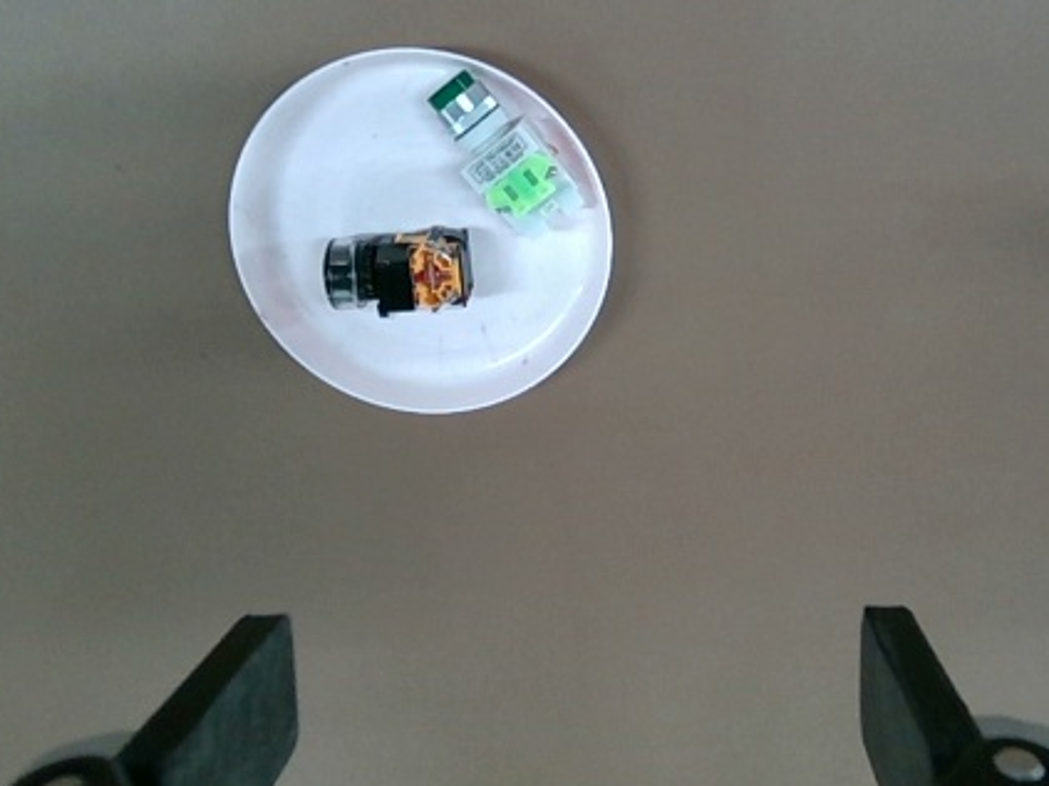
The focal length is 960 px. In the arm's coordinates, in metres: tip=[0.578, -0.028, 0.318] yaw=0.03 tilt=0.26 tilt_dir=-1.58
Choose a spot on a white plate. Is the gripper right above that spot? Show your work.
White plate: pixel (348, 157)
Where the gripper would land: (628, 168)
Gap right in the image ≈ -0.138 m
Gap up in the image ≈ 0.009 m
Image right, in the arm's axes = (cos(yaw), sin(yaw)) = (cos(0.03), sin(0.03)) = (1.000, 0.030)
Image up, in the arm's axes = (-sin(yaw), cos(yaw)) = (-0.030, 1.000)
Move = gap right × image right + gap up × image up = -0.138 × (1.000, 0.030) + 0.009 × (-0.030, 1.000) = (-0.138, 0.005) m
Target = tip + move = (0.578, -0.028) + (-0.138, 0.005) = (0.440, -0.023) m
Distance to move = √((-0.138)² + 0.005²) = 0.138 m
Lined up (within 0.02 m)? 0.138 ≥ 0.02, so no
